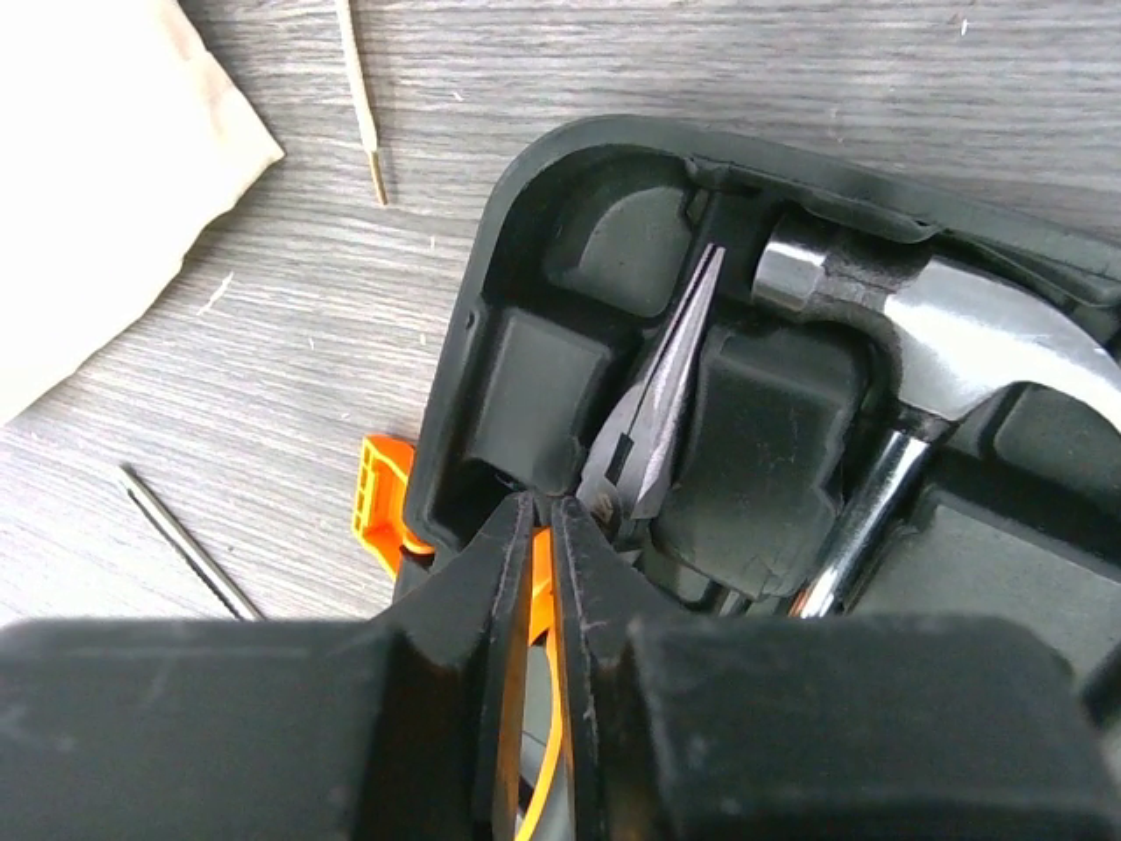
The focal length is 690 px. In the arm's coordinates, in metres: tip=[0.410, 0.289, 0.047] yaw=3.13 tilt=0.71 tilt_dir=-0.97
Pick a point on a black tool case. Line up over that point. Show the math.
Black tool case: pixel (1006, 530)
Where the gripper would land: (559, 495)
Error right in the image ~ 0.086 m
Error up in the image ~ 0.008 m (measured parallel to the ground, though from here the point appears below the landing spot)
Image right, in the arm's axes = (cos(yaw), sin(yaw)) = (cos(3.13), sin(3.13)) = (-1.000, 0.012)
Image up, in the arm's axes = (-sin(yaw), cos(yaw)) = (-0.012, -1.000)
Move = error right * image right + error up * image up = 0.086 * (-1.000, 0.012) + 0.008 * (-0.012, -1.000) = (-0.086, -0.007) m
Goal = tip + move = (0.410, 0.289) + (-0.086, -0.007) = (0.324, 0.282) m
Distance to move = sqrt((-0.086)**2 + (-0.007)**2) = 0.086 m
Lined up before moving (within 0.02 m)? 0.086 >= 0.02, so no
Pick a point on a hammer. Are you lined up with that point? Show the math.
Hammer: pixel (964, 333)
Where the gripper would land: (559, 495)
Error right in the image ~ 0.075 m
Error up in the image ~ 0.043 m
Image right, in the arm's axes = (cos(yaw), sin(yaw)) = (cos(3.13), sin(3.13)) = (-1.000, 0.012)
Image up, in the arm's axes = (-sin(yaw), cos(yaw)) = (-0.012, -1.000)
Move = error right * image right + error up * image up = 0.075 * (-1.000, 0.012) + 0.043 * (-0.012, -1.000) = (-0.076, -0.042) m
Goal = tip + move = (0.410, 0.289) + (-0.076, -0.042) = (0.334, 0.247) m
Distance to move = sqrt((-0.076)**2 + (-0.042)**2) = 0.087 m
Lined up (within 0.02 m)? 0.087 >= 0.02, so no
